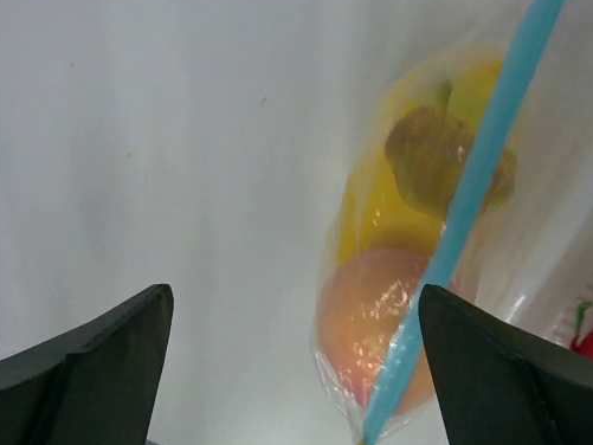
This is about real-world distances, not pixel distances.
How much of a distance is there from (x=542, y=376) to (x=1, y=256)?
673mm

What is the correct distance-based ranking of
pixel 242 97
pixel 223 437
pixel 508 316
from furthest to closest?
1. pixel 223 437
2. pixel 242 97
3. pixel 508 316

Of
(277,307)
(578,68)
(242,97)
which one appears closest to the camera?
(578,68)

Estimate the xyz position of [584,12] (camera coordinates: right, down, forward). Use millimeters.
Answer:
(160, -117, 257)

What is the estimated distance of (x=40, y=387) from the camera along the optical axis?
2.95 inches

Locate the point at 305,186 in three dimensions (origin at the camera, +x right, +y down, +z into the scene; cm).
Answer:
(0.7, -2.8, 36.6)

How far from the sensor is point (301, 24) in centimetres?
33.6

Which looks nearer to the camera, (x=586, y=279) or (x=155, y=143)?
(x=586, y=279)

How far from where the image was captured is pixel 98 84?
445 millimetres

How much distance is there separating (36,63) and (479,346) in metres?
0.525

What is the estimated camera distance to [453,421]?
117mm

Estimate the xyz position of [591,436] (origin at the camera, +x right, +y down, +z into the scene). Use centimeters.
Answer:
(4.1, 2.9, 6.2)

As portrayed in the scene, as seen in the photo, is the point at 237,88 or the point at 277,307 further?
the point at 277,307

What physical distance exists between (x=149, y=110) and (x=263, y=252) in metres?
0.166

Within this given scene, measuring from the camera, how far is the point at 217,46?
0.374 meters

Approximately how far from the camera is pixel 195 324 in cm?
46.0

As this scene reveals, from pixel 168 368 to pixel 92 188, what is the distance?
0.207 m

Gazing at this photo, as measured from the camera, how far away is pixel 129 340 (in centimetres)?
11.3

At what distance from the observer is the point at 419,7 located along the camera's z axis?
0.297 m

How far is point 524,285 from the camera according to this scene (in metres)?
0.305

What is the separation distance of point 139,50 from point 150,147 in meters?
0.085

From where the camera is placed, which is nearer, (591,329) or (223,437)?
(591,329)

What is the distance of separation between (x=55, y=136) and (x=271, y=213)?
0.272 meters
